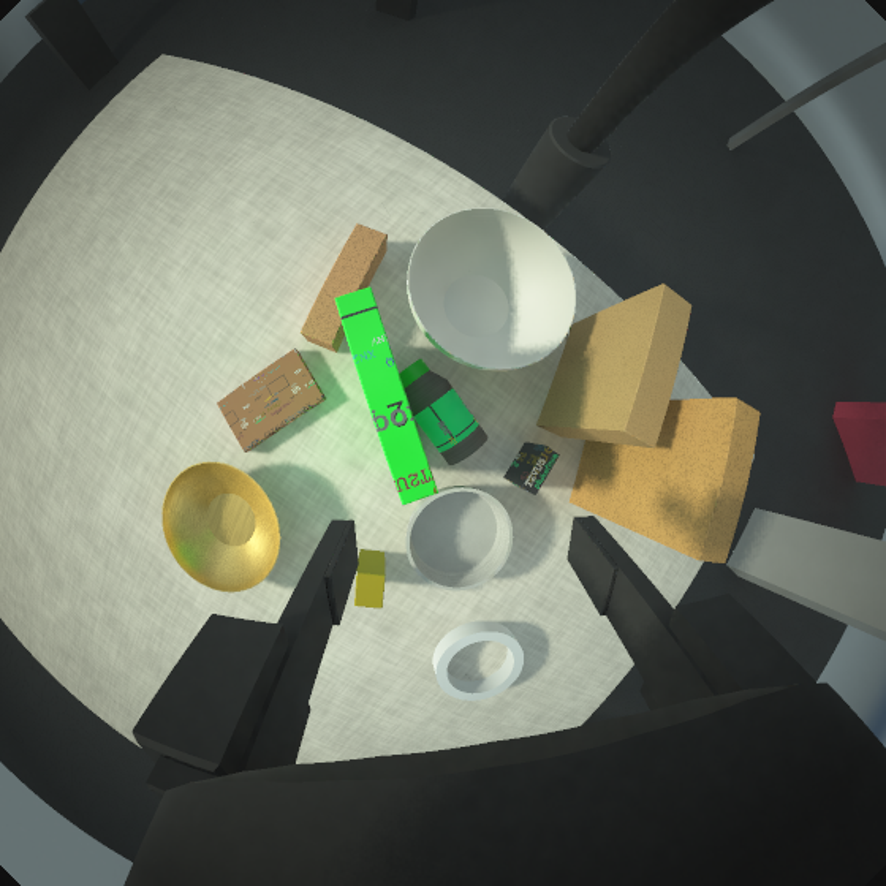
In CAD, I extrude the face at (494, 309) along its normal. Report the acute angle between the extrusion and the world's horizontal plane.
About 90°.
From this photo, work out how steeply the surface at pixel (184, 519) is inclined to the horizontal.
About 43°.
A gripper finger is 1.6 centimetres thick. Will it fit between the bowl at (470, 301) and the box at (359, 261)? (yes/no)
Yes.
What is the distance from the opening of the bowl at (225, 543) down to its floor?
About 3.5 centimetres.
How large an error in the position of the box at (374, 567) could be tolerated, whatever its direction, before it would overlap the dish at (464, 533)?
About 2.2 centimetres.
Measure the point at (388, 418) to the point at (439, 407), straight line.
About 13.0 centimetres.
